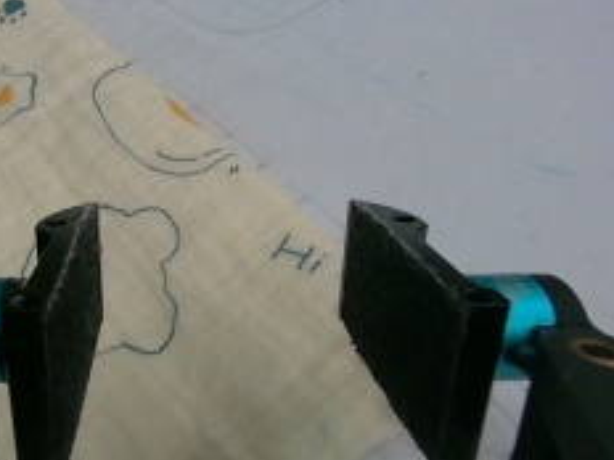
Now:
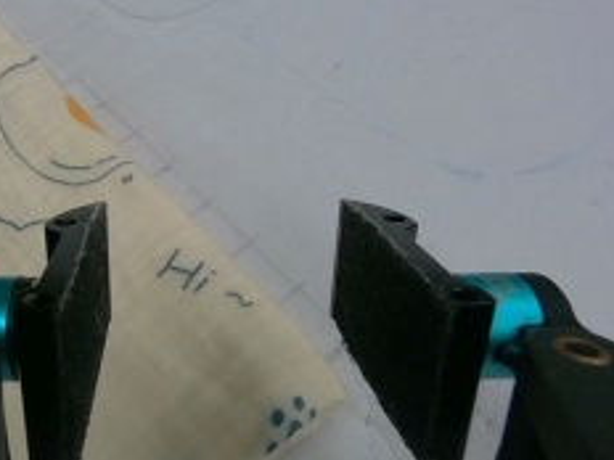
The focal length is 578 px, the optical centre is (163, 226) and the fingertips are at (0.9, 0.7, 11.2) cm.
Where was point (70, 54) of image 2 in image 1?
[159, 62]
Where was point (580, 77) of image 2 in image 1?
out of view
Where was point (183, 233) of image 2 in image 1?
[292, 219]
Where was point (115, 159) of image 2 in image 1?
[221, 152]
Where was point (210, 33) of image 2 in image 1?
[295, 44]
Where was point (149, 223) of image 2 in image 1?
[258, 209]
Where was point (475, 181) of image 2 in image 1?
[569, 179]
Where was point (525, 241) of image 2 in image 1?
out of view
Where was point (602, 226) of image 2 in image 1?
out of view
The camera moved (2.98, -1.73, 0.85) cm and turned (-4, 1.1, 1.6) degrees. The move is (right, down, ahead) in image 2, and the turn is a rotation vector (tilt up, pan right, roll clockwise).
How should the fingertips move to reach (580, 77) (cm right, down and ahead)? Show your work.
Same point in image 1: out of view, so can't triangulate
Estimated depth ≈ 18.4 cm
Right of the camera ≈ 13.5 cm
Down from the camera ≈ -4.8 cm
From the fingertips = (right, down, depth) - fingertips = (13.5, -4.8, 18.4) - (0.9, 0.7, 11.2) = (12.6, -5.5, 7.2) cm
Between the fingers? no
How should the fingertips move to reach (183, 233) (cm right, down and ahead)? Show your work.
Same point in image 1: (292, 219)
Lens distortion: small
With the camera's turn undone = (292, 219) rotated by (4, -1.1, -1.6) degrees = (280, 175)
Disparity in x = 280 - 183 = 97 px
Pixels from centre = 280 - 163 = 117 px
Depth = (focal length · move right - pixels from centre · move ahead) / disparity = (578 · 2.98 - 117 · 0.85) / 97 = (1722.44 - 99.45) / 97 = 1622.99 / 97 = 16.7 cm
Right of the camera = (x - centre x) · depth / focal length = (183 - 163) · 16.7 / 578 = 0.6 cm
Down from the camera = (y - centre y) · depth / focal length = (233 - 226) · 16.7 / 578 = 0.2 cm
From the fingertips = (right, down, depth) - fingertips = (0.6, 0.2, 16.7) - (0.9, 0.7, 11.2) = (-0.3, -0.5, 5.5) cm
Between the fingers? no
